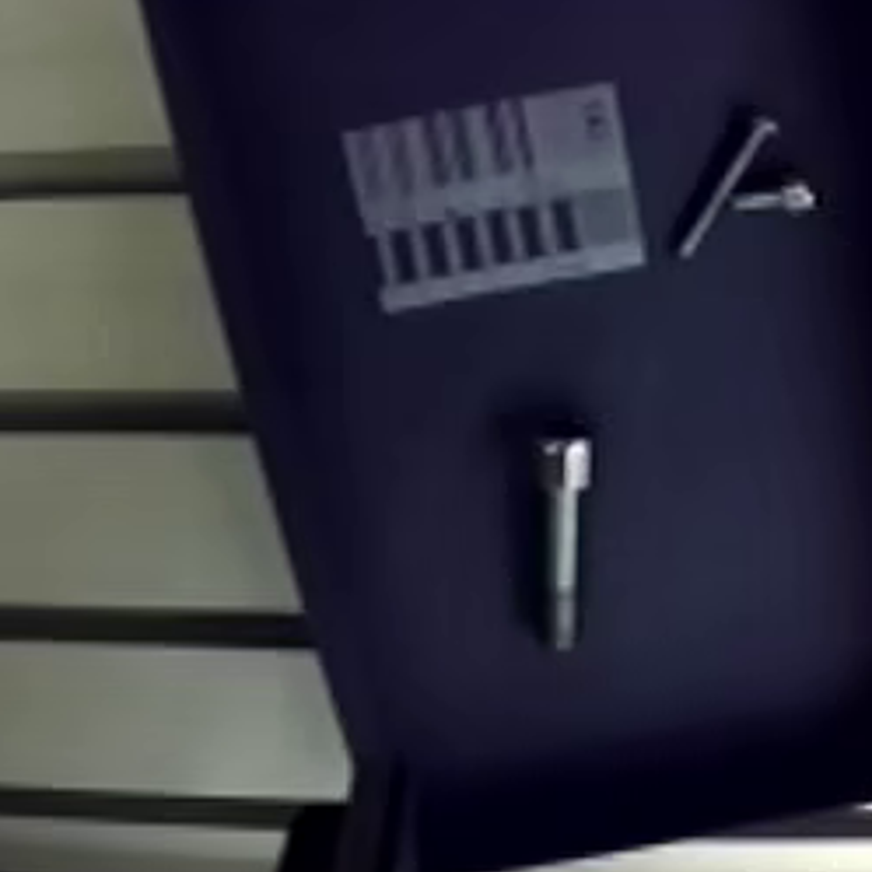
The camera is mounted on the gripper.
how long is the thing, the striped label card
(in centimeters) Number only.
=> 5.1
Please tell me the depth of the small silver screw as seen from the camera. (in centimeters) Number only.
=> 23.5
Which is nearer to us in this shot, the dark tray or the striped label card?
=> striped label card
